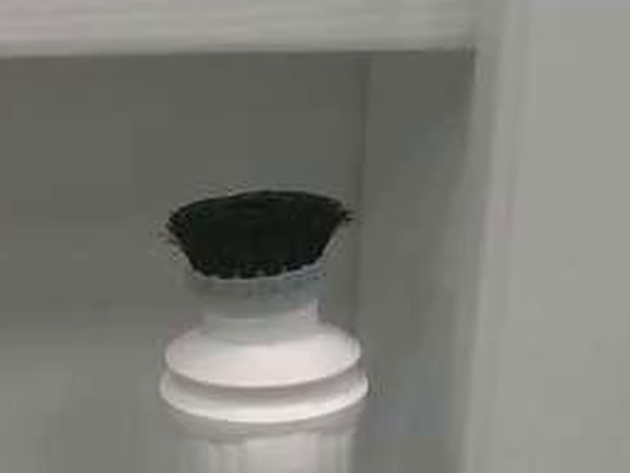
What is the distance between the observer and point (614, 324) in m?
0.163

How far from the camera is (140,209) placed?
0.835 ft

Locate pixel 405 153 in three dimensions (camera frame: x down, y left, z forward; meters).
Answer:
(-0.018, -0.020, 0.218)

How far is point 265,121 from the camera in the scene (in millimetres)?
254

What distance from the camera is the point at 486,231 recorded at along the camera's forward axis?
0.160m

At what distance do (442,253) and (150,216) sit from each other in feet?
0.315

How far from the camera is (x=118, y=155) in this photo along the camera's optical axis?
24.9cm

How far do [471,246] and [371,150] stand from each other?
0.297ft

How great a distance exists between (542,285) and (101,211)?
0.432ft

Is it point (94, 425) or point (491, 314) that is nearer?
point (491, 314)

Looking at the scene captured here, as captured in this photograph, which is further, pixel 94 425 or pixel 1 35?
pixel 94 425

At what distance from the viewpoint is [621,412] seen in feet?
0.551

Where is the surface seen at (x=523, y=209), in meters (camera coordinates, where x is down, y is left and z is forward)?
(-0.004, -0.032, 0.157)

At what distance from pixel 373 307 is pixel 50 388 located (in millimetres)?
94

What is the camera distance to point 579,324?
0.533 feet

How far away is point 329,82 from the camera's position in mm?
255

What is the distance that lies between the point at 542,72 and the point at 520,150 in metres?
0.012

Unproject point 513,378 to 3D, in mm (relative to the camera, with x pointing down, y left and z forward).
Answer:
(24, -33, 164)

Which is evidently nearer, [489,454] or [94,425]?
[489,454]

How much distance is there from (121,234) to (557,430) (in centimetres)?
13.2

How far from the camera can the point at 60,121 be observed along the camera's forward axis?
24.2 centimetres
